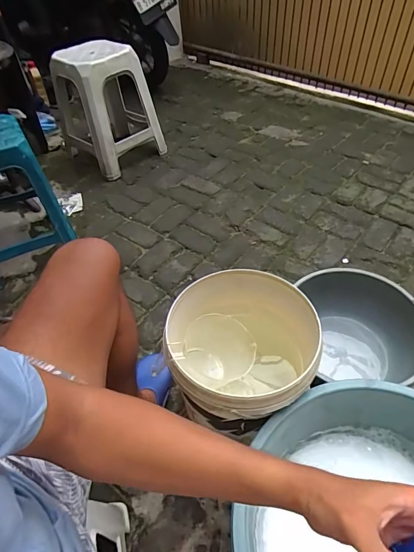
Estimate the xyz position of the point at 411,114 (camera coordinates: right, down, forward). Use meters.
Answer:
(1.169, -0.923, 2.141)

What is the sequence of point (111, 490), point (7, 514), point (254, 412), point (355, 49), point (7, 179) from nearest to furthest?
point (7, 514) → point (254, 412) → point (111, 490) → point (7, 179) → point (355, 49)

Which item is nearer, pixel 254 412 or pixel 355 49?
pixel 254 412

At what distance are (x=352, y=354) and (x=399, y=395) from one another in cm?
42.1

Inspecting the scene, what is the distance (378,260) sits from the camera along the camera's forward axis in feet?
4.323

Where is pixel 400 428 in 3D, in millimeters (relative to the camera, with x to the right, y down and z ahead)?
(396, 313, 768)

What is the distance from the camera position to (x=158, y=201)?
1.596 m

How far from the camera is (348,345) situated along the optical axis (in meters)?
1.141

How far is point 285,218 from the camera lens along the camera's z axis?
1.490 meters

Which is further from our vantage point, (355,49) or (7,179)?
(355,49)

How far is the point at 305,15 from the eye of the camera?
2.385 m

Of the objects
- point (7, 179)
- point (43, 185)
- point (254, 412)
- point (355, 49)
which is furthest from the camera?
point (355, 49)

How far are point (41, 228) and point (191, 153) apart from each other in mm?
810

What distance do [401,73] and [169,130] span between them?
1326 millimetres

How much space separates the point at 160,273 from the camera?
1.311m

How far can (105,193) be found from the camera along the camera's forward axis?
1.702m

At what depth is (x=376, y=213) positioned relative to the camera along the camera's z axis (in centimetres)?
150.8

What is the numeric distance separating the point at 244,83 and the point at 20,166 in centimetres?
196.6

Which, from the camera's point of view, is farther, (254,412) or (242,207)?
(242,207)

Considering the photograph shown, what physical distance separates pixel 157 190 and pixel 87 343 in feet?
3.943

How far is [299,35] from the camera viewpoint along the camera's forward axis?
2.471 metres

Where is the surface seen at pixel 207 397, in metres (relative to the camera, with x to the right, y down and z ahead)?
(0.000, 0.217, 0.666)

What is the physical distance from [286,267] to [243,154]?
769 mm
